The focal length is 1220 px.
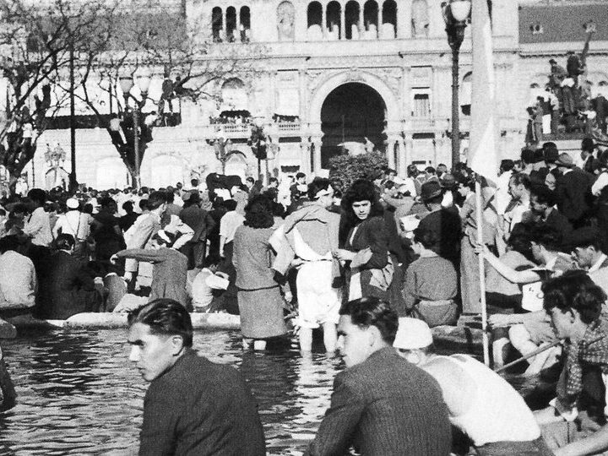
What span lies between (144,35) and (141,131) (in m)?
12.8

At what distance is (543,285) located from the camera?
599cm

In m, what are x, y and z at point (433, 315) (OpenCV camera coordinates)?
(1.10, 0.74, 10.35)

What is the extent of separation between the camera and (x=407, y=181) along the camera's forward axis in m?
19.9

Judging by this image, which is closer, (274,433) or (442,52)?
(274,433)

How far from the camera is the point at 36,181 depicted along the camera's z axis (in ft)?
205

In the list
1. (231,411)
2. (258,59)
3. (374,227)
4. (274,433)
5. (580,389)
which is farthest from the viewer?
(258,59)

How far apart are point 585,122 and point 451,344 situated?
14.2m

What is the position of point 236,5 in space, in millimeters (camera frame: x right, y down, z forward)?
(-3557, -11790, 64531)

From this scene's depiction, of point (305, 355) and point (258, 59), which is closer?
point (305, 355)

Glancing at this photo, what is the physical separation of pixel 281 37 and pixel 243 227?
5407 cm

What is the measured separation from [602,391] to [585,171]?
9113 mm

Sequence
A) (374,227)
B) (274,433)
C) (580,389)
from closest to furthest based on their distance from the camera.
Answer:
1. (580,389)
2. (274,433)
3. (374,227)

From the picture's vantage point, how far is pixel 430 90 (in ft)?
208

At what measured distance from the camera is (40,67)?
2830cm

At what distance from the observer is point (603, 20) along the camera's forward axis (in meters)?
69.6

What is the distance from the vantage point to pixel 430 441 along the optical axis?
4868 millimetres

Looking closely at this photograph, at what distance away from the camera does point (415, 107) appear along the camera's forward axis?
63.2 meters

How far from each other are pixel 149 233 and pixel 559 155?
16.4 feet

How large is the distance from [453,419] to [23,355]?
7643 millimetres

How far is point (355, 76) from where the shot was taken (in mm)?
63029

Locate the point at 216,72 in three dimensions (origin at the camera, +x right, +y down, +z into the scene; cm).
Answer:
(-339, -605, 4725)

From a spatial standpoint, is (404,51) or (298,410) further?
(404,51)
